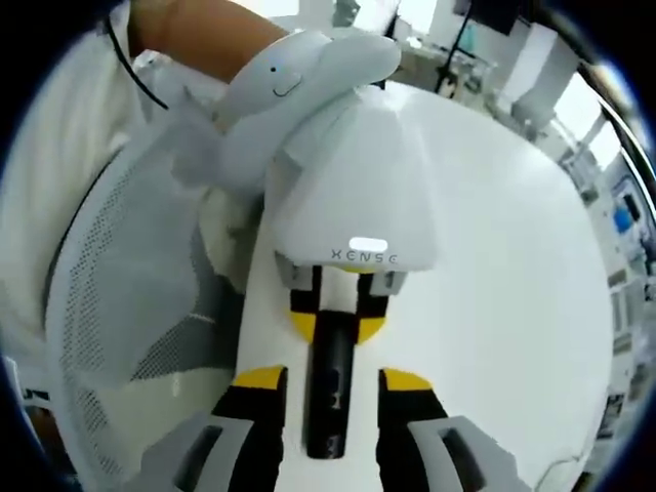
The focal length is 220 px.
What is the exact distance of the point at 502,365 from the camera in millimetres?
203

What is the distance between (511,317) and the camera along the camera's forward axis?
227 mm

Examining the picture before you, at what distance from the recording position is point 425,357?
0.208 meters

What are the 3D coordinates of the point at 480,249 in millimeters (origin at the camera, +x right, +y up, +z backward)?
(219, 17, -261)

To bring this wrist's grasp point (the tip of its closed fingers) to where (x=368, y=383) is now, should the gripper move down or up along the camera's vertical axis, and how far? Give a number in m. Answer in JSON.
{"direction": "down", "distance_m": 0.071}

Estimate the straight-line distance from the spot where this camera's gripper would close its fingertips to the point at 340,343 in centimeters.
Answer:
6.9

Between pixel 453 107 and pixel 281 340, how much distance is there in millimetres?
694

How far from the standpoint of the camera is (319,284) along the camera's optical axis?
0.534 feet

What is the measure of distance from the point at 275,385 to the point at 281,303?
13.4cm

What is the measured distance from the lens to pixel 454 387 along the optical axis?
0.194m

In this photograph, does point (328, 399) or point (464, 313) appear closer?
point (328, 399)

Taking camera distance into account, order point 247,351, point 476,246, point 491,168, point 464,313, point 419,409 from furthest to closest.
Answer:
1. point 491,168
2. point 476,246
3. point 464,313
4. point 247,351
5. point 419,409

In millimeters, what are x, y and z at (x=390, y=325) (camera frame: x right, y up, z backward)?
(64, -68, -218)

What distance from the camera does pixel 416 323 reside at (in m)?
0.221

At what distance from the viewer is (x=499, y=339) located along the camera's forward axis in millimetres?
216

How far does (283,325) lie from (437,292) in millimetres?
178

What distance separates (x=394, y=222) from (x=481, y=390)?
11.25 inches

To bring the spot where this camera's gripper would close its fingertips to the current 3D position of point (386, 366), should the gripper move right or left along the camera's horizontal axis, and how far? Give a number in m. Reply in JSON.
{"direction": "right", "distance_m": 0.048}

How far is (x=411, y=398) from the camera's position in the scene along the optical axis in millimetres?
73

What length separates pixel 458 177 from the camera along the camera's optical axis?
31.0 centimetres

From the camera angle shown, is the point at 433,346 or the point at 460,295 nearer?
the point at 433,346

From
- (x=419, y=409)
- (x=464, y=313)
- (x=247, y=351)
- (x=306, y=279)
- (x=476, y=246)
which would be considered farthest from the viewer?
(x=476, y=246)

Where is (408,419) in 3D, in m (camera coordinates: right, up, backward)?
(0.029, -0.059, -0.061)

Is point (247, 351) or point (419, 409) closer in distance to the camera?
point (419, 409)

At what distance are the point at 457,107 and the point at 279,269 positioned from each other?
2.225 feet

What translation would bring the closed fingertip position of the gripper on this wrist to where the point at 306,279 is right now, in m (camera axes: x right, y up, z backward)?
(-0.027, 0.043, -0.024)

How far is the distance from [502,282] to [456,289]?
9.8cm
